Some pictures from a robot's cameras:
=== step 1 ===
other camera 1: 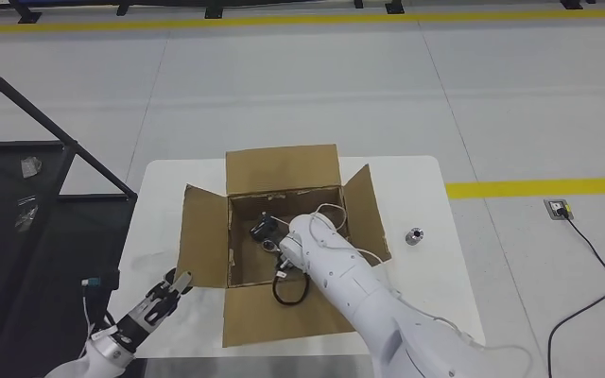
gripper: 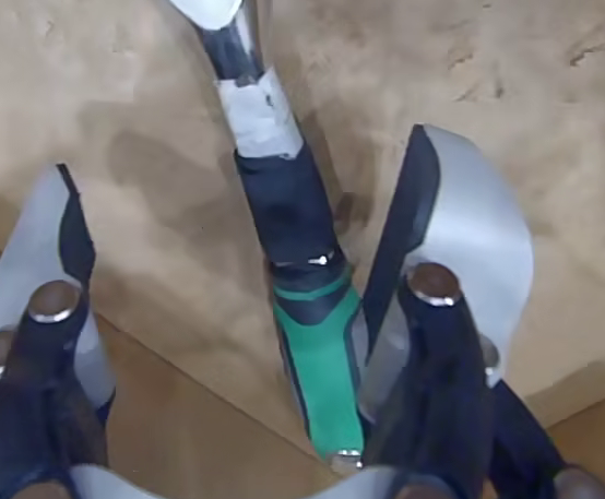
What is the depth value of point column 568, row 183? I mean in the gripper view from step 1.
approximately 15.1 cm
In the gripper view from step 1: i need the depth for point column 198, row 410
approximately 19.9 cm
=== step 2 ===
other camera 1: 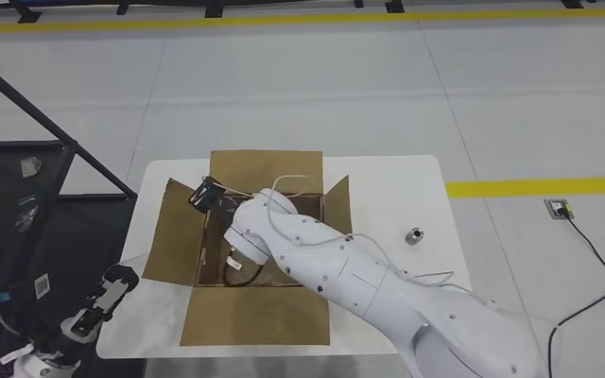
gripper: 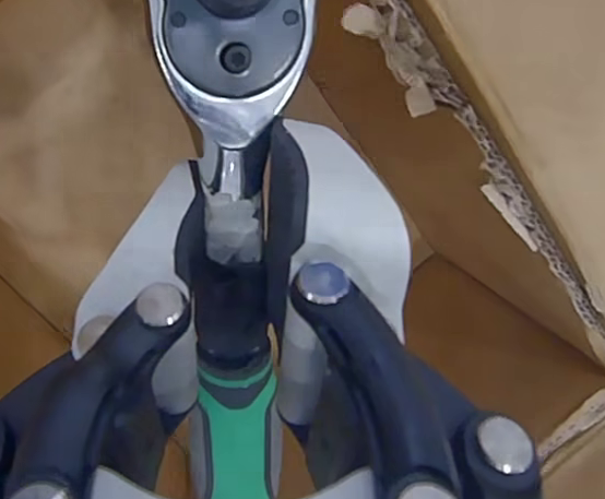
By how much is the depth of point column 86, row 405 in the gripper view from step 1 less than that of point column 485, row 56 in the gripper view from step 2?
8.4 cm
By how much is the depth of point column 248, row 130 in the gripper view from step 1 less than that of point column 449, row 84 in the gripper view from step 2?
5.8 cm
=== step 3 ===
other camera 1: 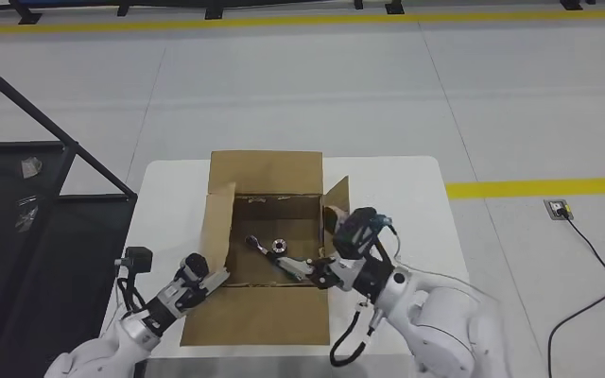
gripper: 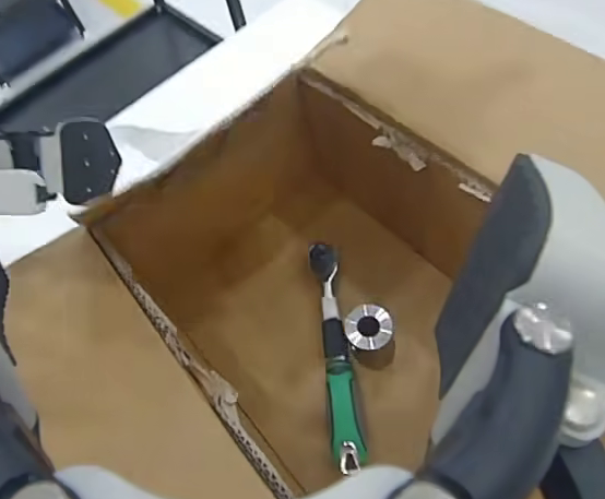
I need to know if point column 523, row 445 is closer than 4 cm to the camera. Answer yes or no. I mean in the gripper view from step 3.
no
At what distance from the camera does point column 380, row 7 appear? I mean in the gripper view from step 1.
approximately 12.1 cm
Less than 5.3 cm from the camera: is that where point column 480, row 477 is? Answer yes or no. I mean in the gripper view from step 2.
no
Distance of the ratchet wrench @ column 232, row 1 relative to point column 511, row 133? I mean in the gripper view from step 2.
approximately 12.5 cm
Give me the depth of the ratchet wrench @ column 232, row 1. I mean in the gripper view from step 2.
approximately 8.5 cm
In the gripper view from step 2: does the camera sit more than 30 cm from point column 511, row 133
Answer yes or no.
no
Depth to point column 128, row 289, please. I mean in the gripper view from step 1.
approximately 17.8 cm
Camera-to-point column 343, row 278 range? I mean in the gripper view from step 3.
approximately 51.1 cm
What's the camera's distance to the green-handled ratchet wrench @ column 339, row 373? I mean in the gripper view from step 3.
approximately 46.3 cm
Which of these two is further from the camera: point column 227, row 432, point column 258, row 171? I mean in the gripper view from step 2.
point column 227, row 432
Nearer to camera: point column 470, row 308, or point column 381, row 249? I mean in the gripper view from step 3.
point column 470, row 308
